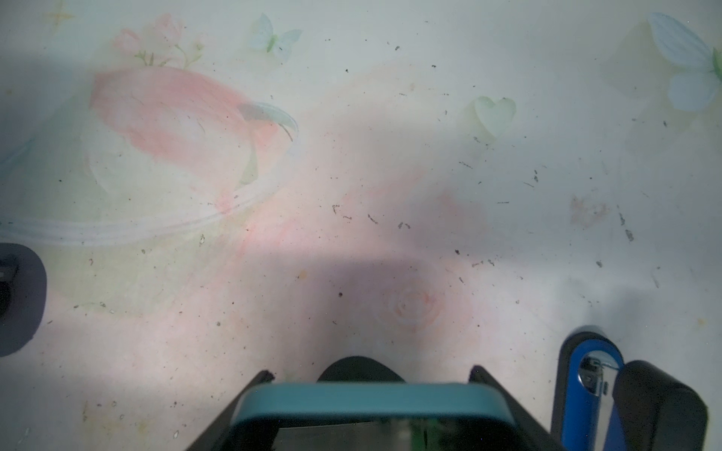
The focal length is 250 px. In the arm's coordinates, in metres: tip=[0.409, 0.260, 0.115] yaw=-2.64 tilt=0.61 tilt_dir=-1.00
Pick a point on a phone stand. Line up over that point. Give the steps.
Phone stand: at (360, 367)
Going straight down, the gripper lands at: (370, 327)
Offset right in the picture ≈ -0.008 m
Offset up in the picture ≈ -0.027 m
Picture right, in the arm's axes = (cos(yaw), sin(yaw)) = (cos(-2.64), sin(-2.64)) = (-0.877, -0.481)
Picture up, in the arm's axes = (-sin(yaw), cos(yaw)) = (0.481, -0.877)
Move = offset right × picture right + offset up × picture up = -0.008 × (-0.877, -0.481) + (-0.027) × (0.481, -0.877) = (-0.006, 0.028) m
Goal = tip + move = (0.409, 0.260) + (-0.006, 0.028) = (0.403, 0.288) m
Length of the move = √((-0.006)² + 0.028²) = 0.029 m
Lined up already (within 0.02 m)? 0.029 ≥ 0.02, so no
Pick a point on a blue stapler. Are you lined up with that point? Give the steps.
Blue stapler: at (585, 391)
Going straight down, the gripper lands at: (370, 327)
Offset right in the picture ≈ 0.150 m
Offset up in the picture ≈ -0.039 m
Picture right, in the arm's axes = (cos(yaw), sin(yaw)) = (cos(-2.64), sin(-2.64)) = (-0.877, -0.481)
Picture up, in the arm's axes = (-sin(yaw), cos(yaw)) = (0.481, -0.877)
Move = offset right × picture right + offset up × picture up = 0.150 × (-0.877, -0.481) + (-0.039) × (0.481, -0.877) = (-0.150, -0.038) m
Goal = tip + move = (0.409, 0.260) + (-0.150, -0.038) = (0.259, 0.222) m
Length of the move = √((-0.150)² + (-0.038)²) = 0.155 m
Lined up (within 0.02 m)? 0.155 ≥ 0.02, so no
